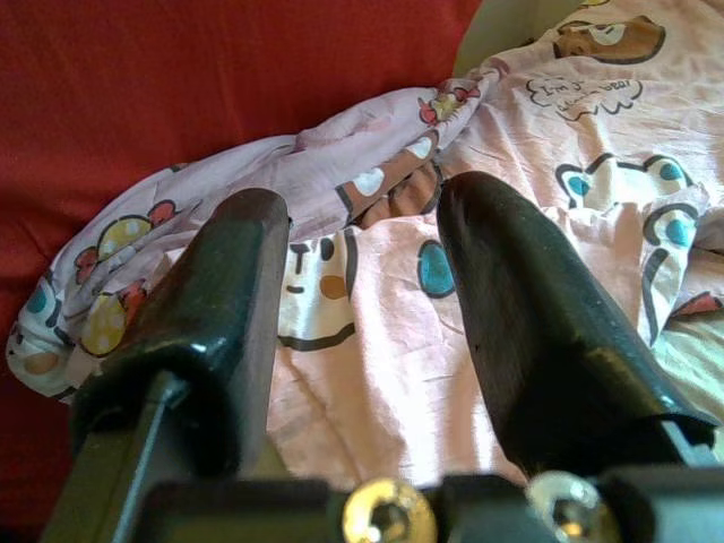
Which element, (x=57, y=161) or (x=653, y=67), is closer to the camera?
(x=57, y=161)

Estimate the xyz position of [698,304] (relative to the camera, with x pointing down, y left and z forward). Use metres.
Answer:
(0.035, -0.328, 0.429)

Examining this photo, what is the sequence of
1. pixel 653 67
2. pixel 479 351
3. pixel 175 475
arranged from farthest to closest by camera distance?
pixel 653 67, pixel 479 351, pixel 175 475

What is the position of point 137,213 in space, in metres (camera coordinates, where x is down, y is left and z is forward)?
(-0.059, 0.235, 0.486)

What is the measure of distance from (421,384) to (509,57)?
62.3 cm

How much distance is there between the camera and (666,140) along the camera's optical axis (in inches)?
23.17

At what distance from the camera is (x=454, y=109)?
0.646m

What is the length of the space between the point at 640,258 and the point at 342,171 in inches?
12.18

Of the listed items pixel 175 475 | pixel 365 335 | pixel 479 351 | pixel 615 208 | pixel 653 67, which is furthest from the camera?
pixel 653 67

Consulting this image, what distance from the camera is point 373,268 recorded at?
1.357ft

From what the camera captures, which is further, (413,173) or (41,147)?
(413,173)

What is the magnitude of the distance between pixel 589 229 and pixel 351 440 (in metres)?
0.301

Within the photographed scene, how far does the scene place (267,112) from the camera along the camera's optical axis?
54.6 centimetres

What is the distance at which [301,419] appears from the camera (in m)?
0.378

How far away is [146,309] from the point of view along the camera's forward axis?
0.217 ft

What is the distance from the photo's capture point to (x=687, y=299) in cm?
42.8

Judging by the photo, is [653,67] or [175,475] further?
[653,67]

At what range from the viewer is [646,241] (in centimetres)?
40.8

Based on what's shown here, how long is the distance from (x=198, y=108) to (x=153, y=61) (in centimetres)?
8.0

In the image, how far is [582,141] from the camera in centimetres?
59.0

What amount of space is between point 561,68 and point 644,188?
288 mm

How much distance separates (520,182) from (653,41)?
46.3 centimetres

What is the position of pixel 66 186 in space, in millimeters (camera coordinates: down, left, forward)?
(-80, 284, 442)
